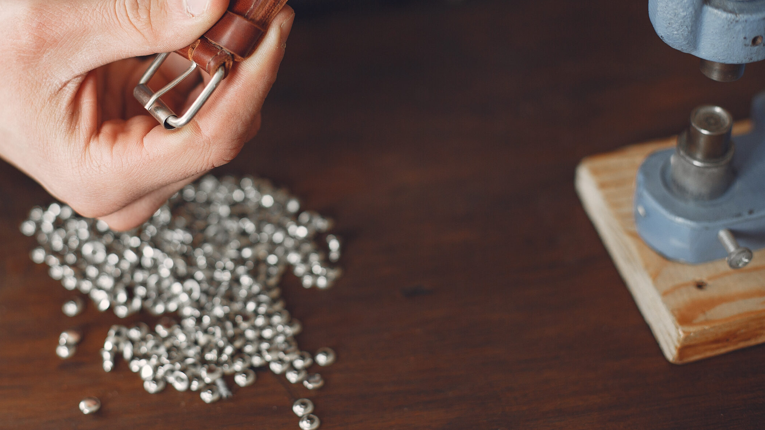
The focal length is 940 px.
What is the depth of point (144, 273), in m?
0.468
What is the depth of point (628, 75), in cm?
52.1
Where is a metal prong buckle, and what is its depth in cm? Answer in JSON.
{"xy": [159, 105], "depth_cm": 38.7}
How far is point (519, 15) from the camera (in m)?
0.568
